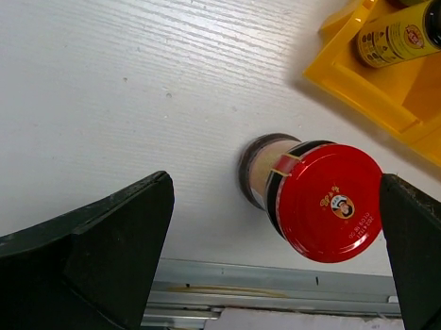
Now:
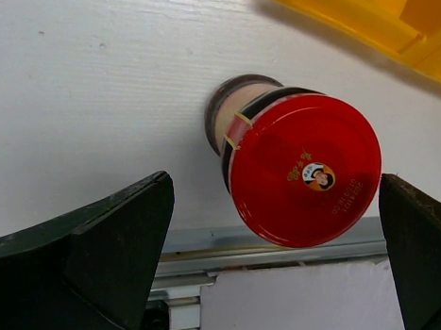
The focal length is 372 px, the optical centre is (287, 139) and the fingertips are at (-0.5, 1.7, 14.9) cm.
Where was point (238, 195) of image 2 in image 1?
[282, 212]
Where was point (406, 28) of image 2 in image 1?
[407, 113]
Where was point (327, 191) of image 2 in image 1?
[347, 219]
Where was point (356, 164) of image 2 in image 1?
[370, 201]
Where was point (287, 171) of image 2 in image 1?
[320, 198]
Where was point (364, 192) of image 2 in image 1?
[374, 225]
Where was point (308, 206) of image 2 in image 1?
[332, 228]
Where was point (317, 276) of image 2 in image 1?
[311, 325]
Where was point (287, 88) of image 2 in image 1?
[321, 140]
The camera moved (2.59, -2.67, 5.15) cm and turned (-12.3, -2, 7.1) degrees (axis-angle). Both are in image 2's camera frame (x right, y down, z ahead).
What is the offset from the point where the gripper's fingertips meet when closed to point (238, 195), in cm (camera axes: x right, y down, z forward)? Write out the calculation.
Match in image 1: (282, 212)
Lens distortion: small
Without the rotation = (282, 212) rotated by (12.3, 2, -7.1) degrees = (299, 131)
Shift in y = 131 − 195 = -64 px
Pixels from centre = 131 − 139 = -8 px
Depth = (focal length × move down − pixels from centre × move ahead) / shift = (372 × (-2.67) − (-8) × 5.15) / (-64) = (-993.24 − (-41.2)) / (-64) = -952.04 / (-64) = 14.9 cm
Right of the camera = (x − centre x) × depth / focal length = (238 − 287) × 14.9 / 372 = -2.0 cm
Down from the camera = (y − centre y) × depth / focal length = (195 − 139) × 14.9 / 372 = 2.2 cm
From the fingertips = (right, down, depth) − fingertips = (-2.0, 2.2, 14.9) − (-0.5, 1.7, 14.9) = (-1.5, 0.5, 0.0) cm
Between the fingers? yes
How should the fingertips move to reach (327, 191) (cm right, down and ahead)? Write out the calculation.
Match in image 1: (347, 219)
Lens distortion: small
Without the rotation = (347, 219) rotated by (12.3, 2, -7.1) degrees = (363, 130)
Shift in y = 130 − 191 = -61 px
Pixels from centre = 130 − 139 = -9 px
Depth = (focal length × move down − pixels from centre × move ahead) / shift = (372 × (-2.67) − (-9) × 5.15) / (-61) = (-993.24 − (-46.35)) / (-61) = -946.89 / (-61) = 15.5 cm
Right of the camera = (x − centre x) × depth / focal length = (327 − 287) × 15.5 / 372 = 1.7 cm
Down from the camera = (y − centre y) × depth / focal length = (191 − 139) × 15.5 / 372 = 2.2 cm
From the fingertips = (right, down, depth) − fingertips = (1.7, 2.2, 15.5) − (-0.5, 1.7, 14.9) = (2.2, 0.5, 0.6) cm
Between the fingers? maybe
